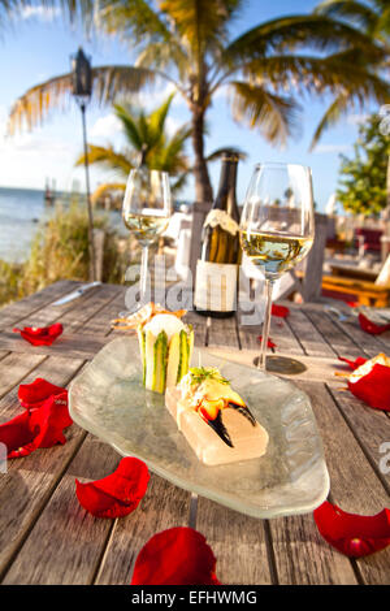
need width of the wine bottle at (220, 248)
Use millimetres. My estimate is 70 millimetres.
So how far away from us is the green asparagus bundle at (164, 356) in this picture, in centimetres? Approximately 60.5 centimetres.
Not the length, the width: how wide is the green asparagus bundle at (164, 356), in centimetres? 5.2 centimetres or so.
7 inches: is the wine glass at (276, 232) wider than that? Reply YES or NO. NO
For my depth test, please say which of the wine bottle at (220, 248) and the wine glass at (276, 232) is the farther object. The wine bottle is further.
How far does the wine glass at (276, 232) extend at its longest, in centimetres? 22.8 centimetres.
